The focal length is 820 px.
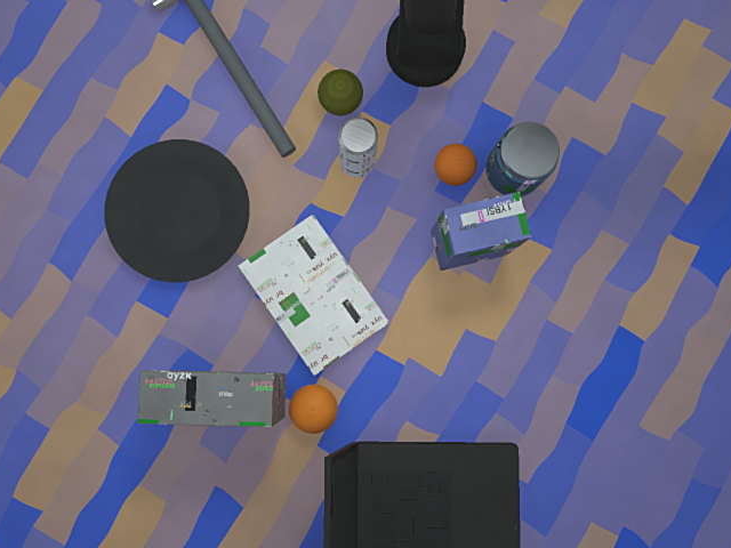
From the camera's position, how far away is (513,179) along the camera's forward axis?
113.2 centimetres

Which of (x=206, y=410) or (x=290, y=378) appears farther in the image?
(x=290, y=378)

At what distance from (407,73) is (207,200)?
0.349 m

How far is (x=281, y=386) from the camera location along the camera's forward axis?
111.1cm

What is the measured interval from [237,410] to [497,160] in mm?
488

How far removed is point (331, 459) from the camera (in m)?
0.963

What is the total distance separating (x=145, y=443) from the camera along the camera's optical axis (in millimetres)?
1172

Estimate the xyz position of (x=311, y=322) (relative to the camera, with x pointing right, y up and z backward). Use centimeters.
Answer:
(-7.7, -6.9, -116.7)

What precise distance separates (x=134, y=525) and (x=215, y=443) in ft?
0.529

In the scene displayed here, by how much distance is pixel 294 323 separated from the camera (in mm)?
1166

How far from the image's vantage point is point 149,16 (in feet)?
4.087

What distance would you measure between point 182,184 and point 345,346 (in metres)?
0.342

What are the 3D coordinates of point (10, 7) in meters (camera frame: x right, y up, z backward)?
(-0.542, 0.408, -1.243)

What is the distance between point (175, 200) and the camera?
1.210 metres

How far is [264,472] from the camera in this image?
117.1 cm

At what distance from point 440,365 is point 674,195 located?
0.431 m

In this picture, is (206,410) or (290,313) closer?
(206,410)

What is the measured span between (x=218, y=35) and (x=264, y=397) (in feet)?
1.849

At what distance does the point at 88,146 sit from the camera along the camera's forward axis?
4.004 feet

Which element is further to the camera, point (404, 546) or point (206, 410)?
point (404, 546)

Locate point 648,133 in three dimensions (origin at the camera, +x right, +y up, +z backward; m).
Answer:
(0.422, 0.211, -1.240)
